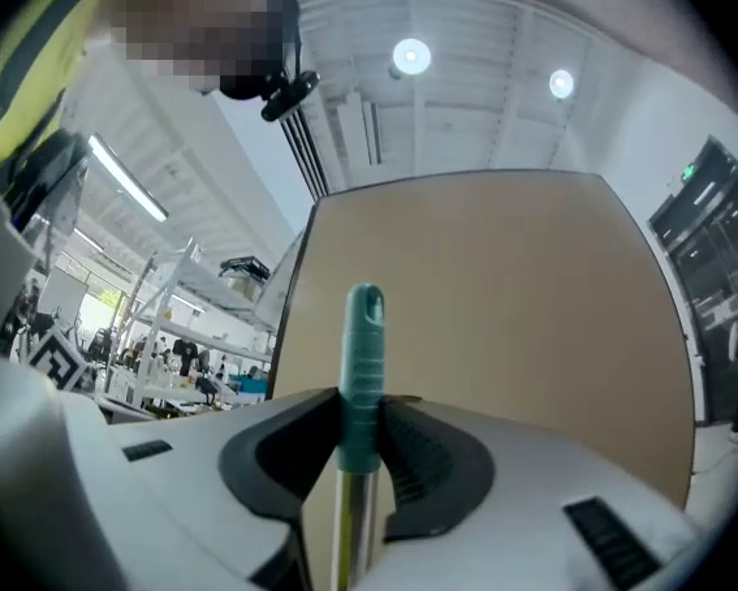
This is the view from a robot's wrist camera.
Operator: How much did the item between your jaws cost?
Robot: I can't tell its price from a photo.
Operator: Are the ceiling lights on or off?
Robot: The ceiling lights are on.
Operator: So how far is the spot at pixel (437, 229) from the ribbed teal grip seen at (362, 366)? Use centimeters. Round it.
Robot: around 37cm
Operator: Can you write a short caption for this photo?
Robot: A gripper holds a tool by its handle in front of a large flat panel in a bright workshop.
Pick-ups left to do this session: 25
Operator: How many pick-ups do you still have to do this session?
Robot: I have 25 pick-ups left to do this session.
Operator: Roughly how far is the spot at pixel (359, 320) from the spot at pixel (367, 257) in the actual scene? Use centimeters. Round it.
Robot: around 32cm
